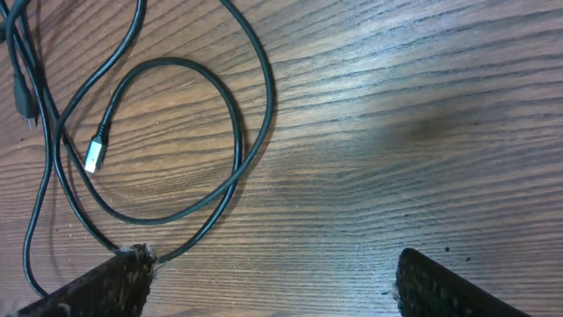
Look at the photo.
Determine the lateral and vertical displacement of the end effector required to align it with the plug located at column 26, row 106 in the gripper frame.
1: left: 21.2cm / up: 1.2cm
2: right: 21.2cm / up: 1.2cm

1

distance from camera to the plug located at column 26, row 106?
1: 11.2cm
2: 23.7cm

2

